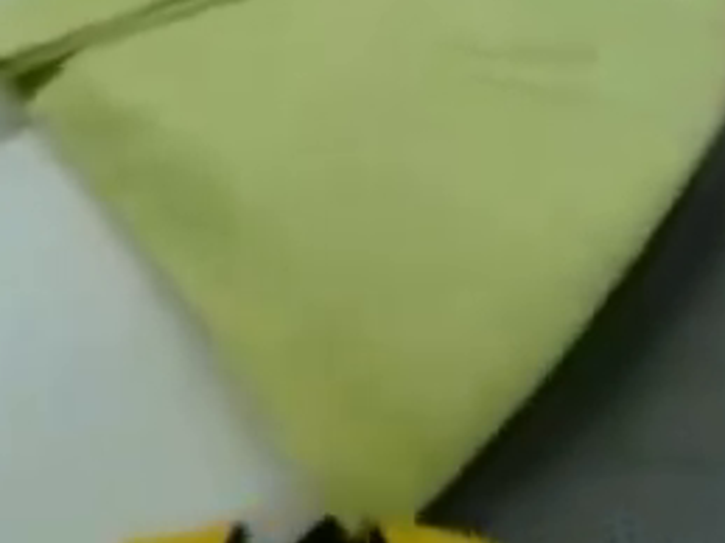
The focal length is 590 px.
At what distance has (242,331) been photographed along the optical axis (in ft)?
0.436

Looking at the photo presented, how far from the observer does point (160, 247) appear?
0.132 m

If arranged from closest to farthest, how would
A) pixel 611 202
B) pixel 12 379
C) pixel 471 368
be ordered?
pixel 12 379
pixel 471 368
pixel 611 202

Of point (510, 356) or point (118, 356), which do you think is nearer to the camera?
point (118, 356)

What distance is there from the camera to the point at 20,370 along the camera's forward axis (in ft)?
0.385

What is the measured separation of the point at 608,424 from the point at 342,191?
105mm

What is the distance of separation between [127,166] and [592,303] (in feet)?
0.436

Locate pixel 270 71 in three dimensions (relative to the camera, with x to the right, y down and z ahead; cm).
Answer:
(-2.4, -5.5, 15.5)

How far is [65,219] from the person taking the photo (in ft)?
0.425

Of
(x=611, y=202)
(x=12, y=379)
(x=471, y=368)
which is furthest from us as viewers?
(x=611, y=202)

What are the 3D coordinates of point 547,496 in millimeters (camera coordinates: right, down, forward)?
(52, 62, 152)

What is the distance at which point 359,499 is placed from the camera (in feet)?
0.419

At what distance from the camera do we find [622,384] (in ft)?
0.563

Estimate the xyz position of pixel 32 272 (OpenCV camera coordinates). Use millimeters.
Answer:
(-77, 0, 124)

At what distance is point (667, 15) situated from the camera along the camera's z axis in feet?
0.747

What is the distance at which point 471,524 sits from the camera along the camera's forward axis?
0.468 ft

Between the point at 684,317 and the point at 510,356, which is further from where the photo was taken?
the point at 684,317

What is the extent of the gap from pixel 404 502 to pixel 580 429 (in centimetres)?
6.3

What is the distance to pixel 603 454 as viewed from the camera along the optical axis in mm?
162

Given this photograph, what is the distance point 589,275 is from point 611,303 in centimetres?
2.0

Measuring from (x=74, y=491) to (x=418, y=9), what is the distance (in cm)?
17.0

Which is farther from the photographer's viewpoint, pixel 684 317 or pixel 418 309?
pixel 684 317

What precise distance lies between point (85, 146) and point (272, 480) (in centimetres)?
9.2
